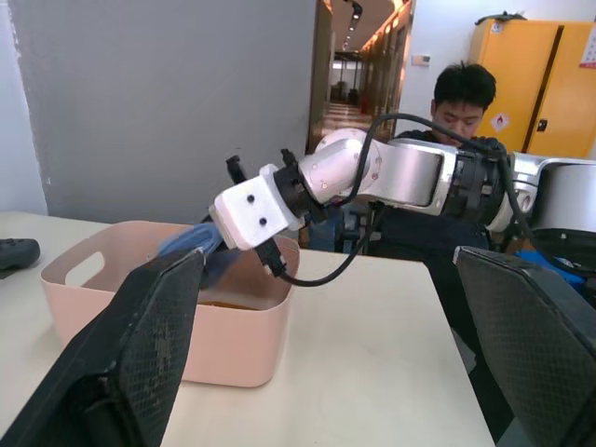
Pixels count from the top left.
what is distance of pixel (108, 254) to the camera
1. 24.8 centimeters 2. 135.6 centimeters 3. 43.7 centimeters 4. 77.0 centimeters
3.
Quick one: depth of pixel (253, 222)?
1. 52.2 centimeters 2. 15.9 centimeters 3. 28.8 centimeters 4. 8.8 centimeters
3.
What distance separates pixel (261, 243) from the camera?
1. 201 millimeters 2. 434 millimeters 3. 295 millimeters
3.
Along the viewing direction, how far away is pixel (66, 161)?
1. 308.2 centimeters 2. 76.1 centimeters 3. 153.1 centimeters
2.
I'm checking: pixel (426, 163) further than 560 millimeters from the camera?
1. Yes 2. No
2.
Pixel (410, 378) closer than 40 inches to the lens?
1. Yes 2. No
1.
